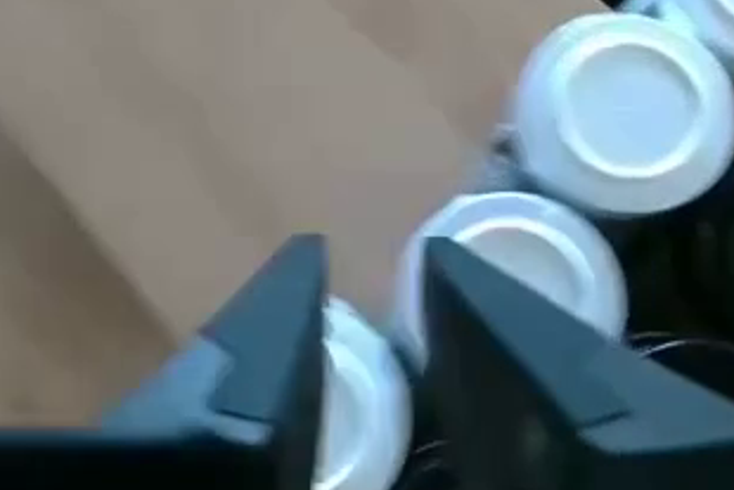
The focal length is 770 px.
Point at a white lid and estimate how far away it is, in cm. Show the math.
Pixel: (626, 105)
Edge pixels: (627, 15), (627, 214)
Span in pixels = 214 - 15 = 199 px
True span ≈ 4.5 cm
Depth = focal length · true span / span in pixels = 770 · 4.5 / 199 = 17.4 cm
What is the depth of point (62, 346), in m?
0.320
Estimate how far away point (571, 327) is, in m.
0.075
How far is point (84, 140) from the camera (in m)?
0.294
